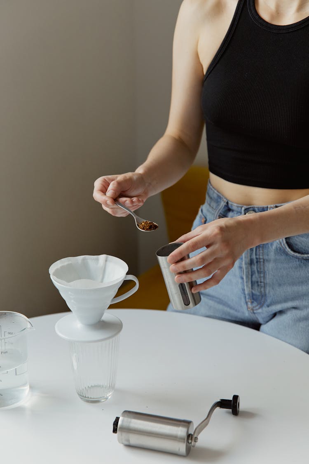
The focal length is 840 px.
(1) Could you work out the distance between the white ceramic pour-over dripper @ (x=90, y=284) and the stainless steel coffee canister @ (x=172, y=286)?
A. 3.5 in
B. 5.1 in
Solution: B
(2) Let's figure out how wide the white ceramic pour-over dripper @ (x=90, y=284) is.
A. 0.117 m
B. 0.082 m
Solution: A
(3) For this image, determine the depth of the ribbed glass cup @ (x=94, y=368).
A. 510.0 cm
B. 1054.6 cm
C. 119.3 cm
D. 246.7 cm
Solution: C
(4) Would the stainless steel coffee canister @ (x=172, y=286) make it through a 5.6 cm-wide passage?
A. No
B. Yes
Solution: B
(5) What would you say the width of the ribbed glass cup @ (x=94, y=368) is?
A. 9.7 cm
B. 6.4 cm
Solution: B
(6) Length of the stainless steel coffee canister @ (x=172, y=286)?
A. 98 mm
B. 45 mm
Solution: A
